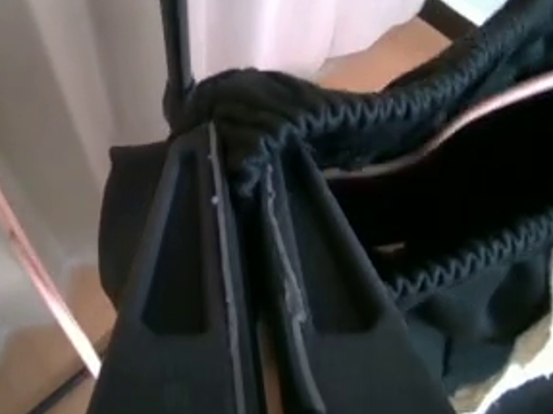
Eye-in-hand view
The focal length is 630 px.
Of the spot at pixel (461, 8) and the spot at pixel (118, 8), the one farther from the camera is the spot at pixel (461, 8).
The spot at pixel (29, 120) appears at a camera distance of 87 centimetres.
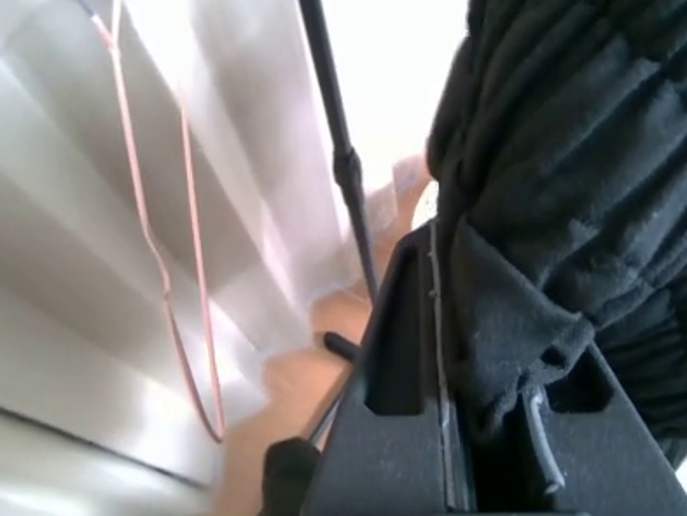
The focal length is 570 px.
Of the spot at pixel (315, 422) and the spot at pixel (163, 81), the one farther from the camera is the spot at pixel (315, 422).
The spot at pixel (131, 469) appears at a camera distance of 107 centimetres.
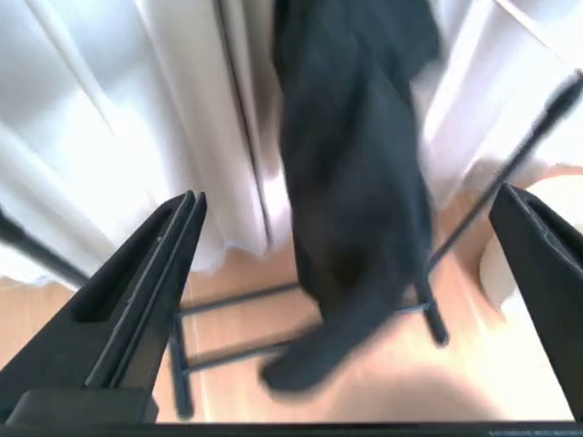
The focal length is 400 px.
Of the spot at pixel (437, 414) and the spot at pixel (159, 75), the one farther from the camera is the spot at pixel (437, 414).
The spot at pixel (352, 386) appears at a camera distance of 115 centimetres.
